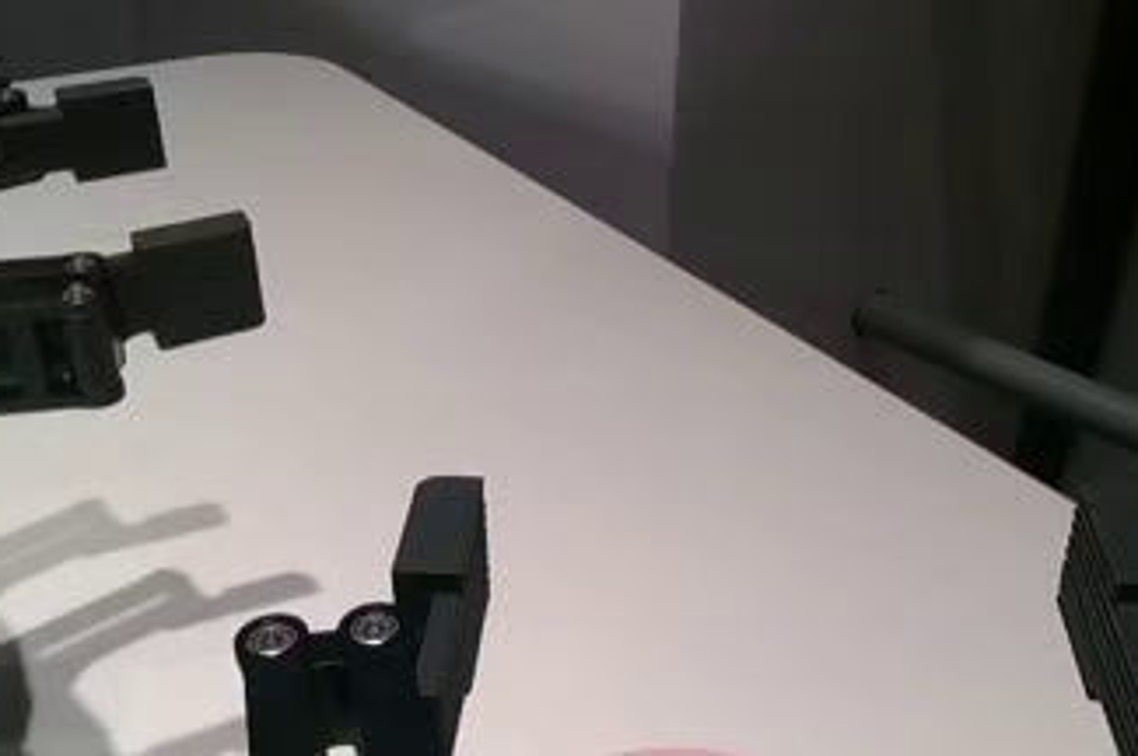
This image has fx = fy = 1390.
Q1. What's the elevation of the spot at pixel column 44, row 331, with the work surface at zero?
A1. It's 11.7 centimetres up.

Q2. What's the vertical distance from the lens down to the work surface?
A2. The camera is at 21.9 centimetres.

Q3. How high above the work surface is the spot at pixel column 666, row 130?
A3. Its height is 1.8 centimetres.

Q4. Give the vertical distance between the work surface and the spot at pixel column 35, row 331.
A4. It's 11.8 centimetres up.

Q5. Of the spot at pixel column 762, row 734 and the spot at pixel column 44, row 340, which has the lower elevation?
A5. It's the spot at pixel column 762, row 734.

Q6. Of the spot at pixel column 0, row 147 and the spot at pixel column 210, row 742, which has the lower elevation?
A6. It's the spot at pixel column 210, row 742.

